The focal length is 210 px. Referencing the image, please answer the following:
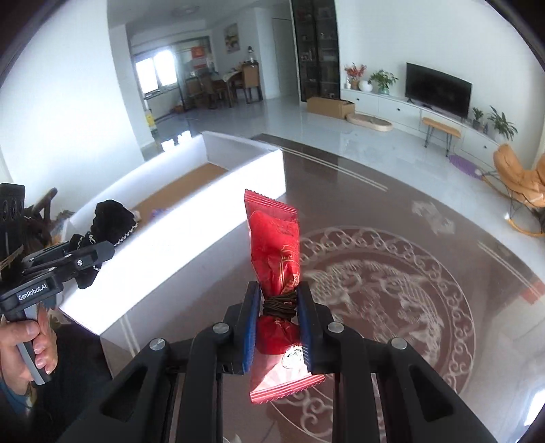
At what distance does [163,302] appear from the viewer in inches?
11.36

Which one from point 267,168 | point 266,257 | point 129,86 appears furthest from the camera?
point 129,86

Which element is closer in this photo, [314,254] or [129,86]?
[314,254]

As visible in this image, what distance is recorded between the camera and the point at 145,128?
265.6cm

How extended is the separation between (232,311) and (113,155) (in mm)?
2292

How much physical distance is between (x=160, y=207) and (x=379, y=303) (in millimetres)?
499

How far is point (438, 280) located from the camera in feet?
0.847

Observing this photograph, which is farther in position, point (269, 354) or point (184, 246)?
point (184, 246)

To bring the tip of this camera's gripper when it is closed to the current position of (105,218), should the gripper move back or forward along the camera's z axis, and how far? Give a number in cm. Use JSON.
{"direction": "forward", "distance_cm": 1.9}

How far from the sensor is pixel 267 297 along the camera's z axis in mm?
102

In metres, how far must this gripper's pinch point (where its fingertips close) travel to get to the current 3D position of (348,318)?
0.170

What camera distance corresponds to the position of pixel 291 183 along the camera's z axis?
0.476 meters

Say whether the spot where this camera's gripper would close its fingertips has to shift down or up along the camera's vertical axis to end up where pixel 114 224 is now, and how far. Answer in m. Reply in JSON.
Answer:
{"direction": "up", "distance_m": 0.045}

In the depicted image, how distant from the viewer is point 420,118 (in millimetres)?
1817

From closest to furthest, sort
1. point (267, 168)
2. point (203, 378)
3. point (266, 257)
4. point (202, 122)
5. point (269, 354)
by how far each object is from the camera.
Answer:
point (203, 378) → point (269, 354) → point (266, 257) → point (267, 168) → point (202, 122)

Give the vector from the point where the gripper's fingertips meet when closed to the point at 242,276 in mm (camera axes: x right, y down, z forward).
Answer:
(-52, 28, 185)

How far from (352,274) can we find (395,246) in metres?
0.104

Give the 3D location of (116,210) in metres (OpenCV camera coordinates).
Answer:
(-0.151, -0.022, 0.156)

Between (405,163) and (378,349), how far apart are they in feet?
6.614

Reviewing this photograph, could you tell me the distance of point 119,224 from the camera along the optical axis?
0.492 ft

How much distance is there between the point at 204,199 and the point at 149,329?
22.4 centimetres

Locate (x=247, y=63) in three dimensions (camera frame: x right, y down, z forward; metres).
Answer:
(-0.597, -3.526, 3.268)

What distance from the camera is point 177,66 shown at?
3.621m

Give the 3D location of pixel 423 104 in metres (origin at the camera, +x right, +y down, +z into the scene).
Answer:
(1.883, -1.648, 1.785)

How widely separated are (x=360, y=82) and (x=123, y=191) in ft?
10.271

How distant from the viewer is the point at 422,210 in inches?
14.66
